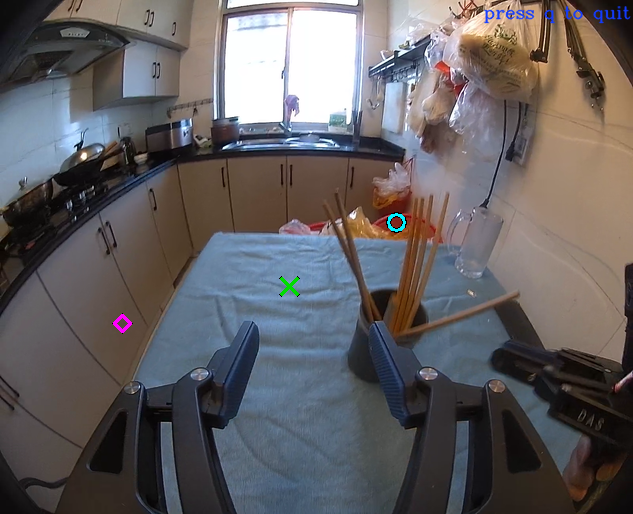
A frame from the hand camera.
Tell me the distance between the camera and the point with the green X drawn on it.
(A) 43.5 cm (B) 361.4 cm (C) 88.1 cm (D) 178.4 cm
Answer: A
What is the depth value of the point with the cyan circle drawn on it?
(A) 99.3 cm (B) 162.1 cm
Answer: A
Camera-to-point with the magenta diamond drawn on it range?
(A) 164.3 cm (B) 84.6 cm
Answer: B
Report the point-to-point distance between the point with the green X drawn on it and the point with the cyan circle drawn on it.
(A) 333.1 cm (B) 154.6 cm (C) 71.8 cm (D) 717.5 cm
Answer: C
